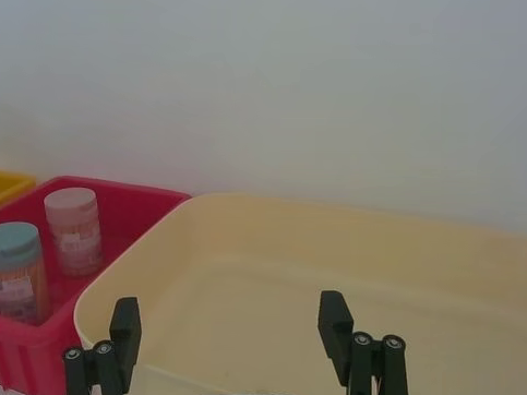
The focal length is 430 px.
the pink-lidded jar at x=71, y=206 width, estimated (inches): 1.8
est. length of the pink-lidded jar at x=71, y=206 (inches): 3.5
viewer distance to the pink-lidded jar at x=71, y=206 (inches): 16.0
